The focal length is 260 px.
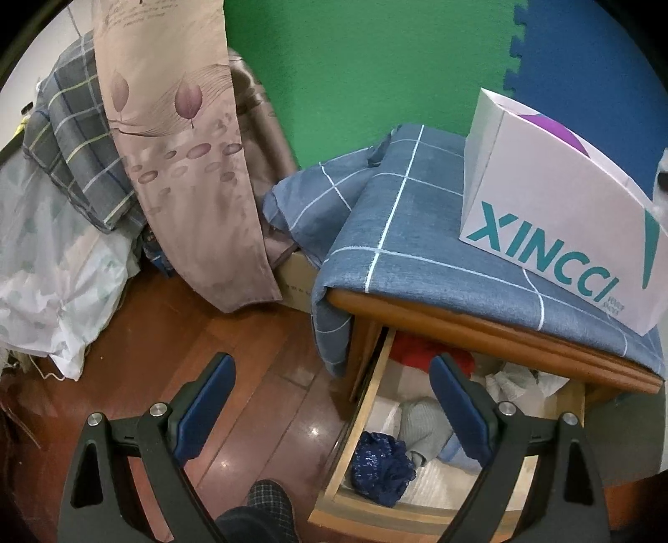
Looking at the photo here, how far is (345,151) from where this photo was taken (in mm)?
523

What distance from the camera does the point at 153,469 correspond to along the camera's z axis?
40mm

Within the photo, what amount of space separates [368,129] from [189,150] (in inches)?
14.68

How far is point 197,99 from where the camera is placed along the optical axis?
0.36 meters

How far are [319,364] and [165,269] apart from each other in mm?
645

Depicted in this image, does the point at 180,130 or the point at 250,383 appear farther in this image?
the point at 250,383

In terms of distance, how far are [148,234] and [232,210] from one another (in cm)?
37.6

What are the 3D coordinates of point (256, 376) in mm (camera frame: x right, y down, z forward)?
(-191, 237, 605)

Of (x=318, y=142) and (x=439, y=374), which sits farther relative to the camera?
(x=318, y=142)

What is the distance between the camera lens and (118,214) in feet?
1.60

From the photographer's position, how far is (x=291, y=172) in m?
0.56

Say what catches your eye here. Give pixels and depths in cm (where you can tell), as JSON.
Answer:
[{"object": "drawer", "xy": [368, 401], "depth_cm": 26.7}, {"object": "green mat", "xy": [355, 79], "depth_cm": 40.9}, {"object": "white plastic bag", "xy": [54, 284]}, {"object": "checked slipper", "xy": [269, 503]}, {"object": "grey plaid blanket", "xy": [79, 138]}, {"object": "wooden floor", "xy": [234, 401]}]

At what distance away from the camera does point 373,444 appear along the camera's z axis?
0.26 meters

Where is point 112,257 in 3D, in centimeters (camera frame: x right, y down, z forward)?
(-72.9, -8.5, 62.2)

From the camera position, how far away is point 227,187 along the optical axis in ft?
1.57

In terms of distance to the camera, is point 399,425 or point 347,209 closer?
point 399,425

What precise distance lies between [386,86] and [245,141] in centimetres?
36.5

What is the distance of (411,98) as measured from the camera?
0.40 metres
